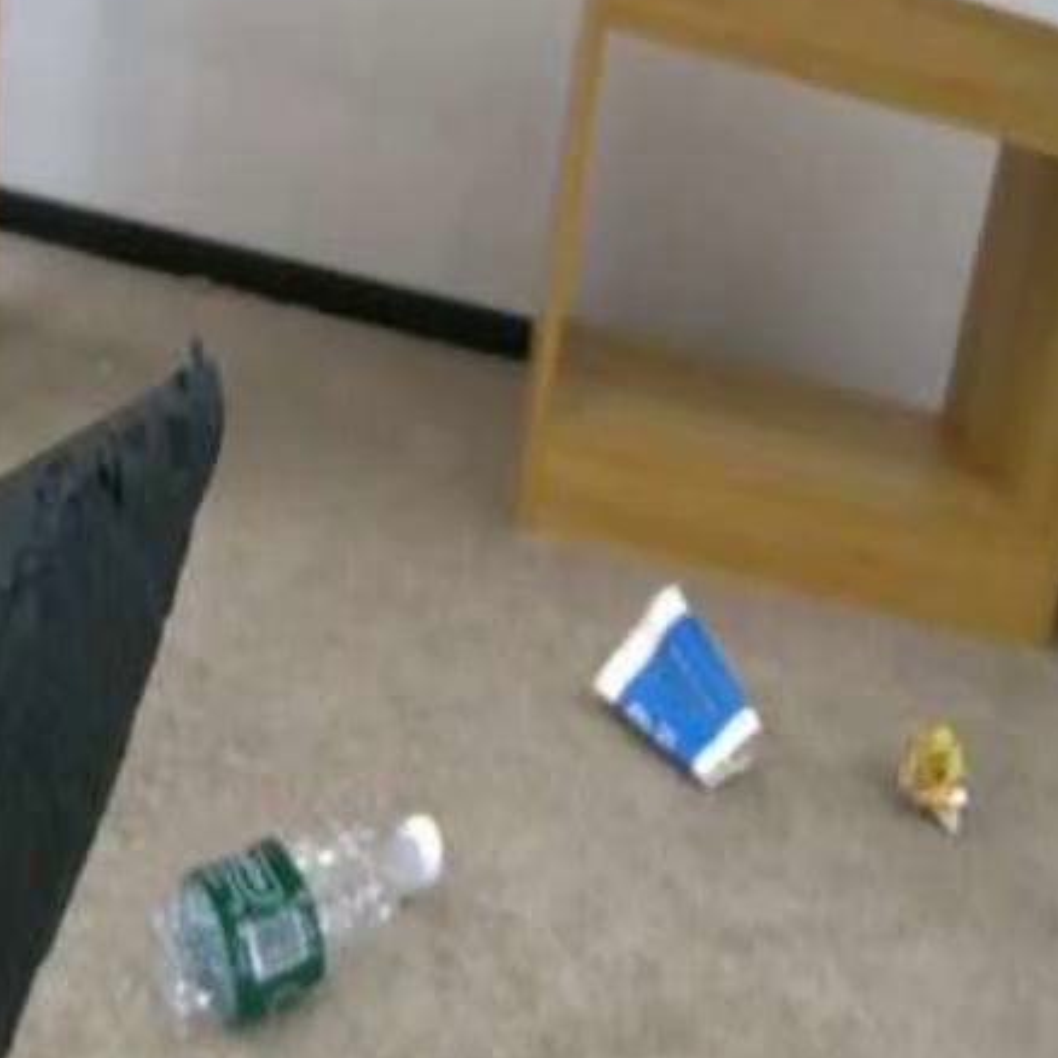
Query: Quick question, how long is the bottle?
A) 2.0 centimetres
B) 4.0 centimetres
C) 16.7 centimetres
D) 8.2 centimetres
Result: C
